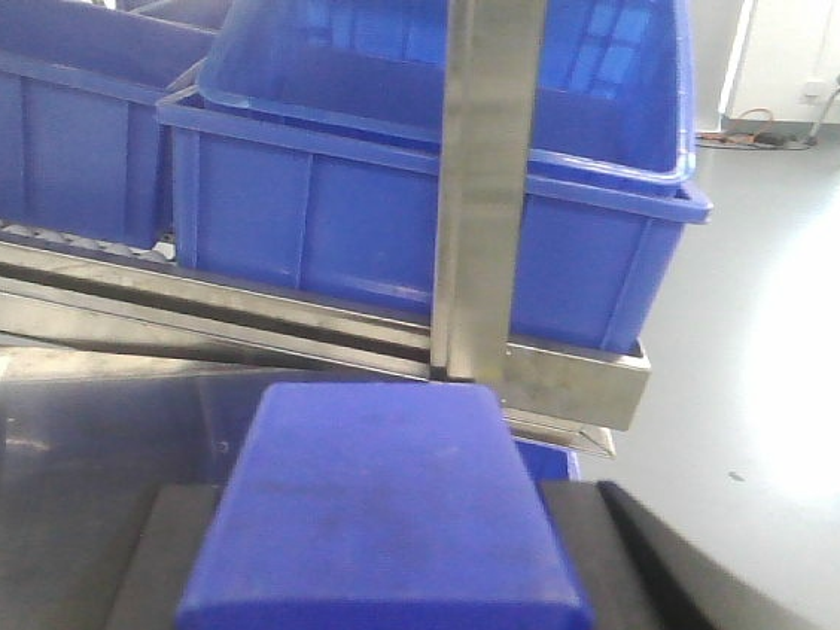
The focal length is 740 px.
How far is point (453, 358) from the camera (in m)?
0.623
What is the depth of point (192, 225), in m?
0.681
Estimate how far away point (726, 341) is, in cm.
221.9
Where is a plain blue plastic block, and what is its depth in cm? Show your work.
Location: (383, 569)
Opposite edges: (201, 549), (560, 549)
Size in the image = 560 − 201 = 359 px
True size ≈ 4.0 cm
Distance = focal length × true size / size in the image = 740 × 4.0 / 359 = 8.2 cm
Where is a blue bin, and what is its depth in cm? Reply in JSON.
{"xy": [29, 97], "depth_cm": 69.4}
